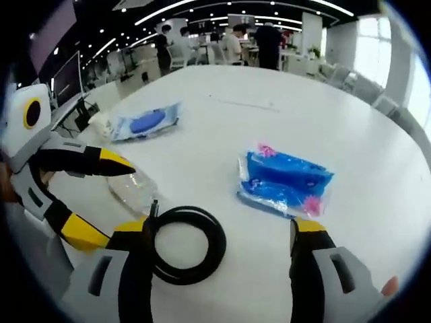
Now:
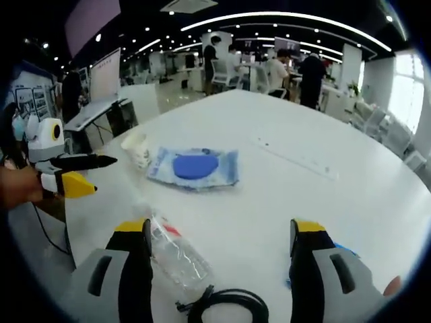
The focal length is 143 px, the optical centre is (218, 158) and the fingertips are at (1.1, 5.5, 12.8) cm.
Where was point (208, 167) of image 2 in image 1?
[156, 118]
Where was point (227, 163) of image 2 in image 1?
[172, 111]
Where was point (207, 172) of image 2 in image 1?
[155, 122]
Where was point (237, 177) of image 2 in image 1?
[177, 116]
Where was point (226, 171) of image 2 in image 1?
[170, 117]
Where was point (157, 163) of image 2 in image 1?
[117, 129]
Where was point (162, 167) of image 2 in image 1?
[122, 131]
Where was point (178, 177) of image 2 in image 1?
[134, 133]
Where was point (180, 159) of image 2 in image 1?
[135, 121]
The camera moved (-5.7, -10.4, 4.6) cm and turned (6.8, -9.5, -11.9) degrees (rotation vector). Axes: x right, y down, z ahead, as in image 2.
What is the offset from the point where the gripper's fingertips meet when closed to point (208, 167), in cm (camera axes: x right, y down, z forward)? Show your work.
Match in image 1: (156, 118)
Lens distortion: too large to triangulate
Depth by eye ≈ 31.8 cm
Right of the camera = (x - centre x) · depth / focal length = (208 - 218) · 31.8 / 143 = -2.2 cm
Down from the camera = (y - centre y) · depth / focal length = (167 - 158) · 31.8 / 143 = 2.0 cm
From the fingertips = (right, down, depth) - fingertips = (-2.2, 2.0, 31.8) - (1.1, 5.5, 12.8) = (-3.3, -3.5, 19.0) cm
Is that point where the fingertips would close? no
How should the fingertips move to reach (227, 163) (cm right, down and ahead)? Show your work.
Match in image 1: (172, 111)
Lens distortion: too large to triangulate
Depth by eye ≈ 31.4 cm
Right of the camera = (x - centre x) · depth / focal length = (227 - 218) · 31.4 / 143 = 2.0 cm
Down from the camera = (y - centre y) · depth / focal length = (163 - 158) · 31.4 / 143 = 1.1 cm
From the fingertips = (right, down, depth) - fingertips = (2.0, 1.1, 31.4) - (1.1, 5.5, 12.8) = (0.9, -4.4, 18.6) cm
Is that point where the fingertips would close? no
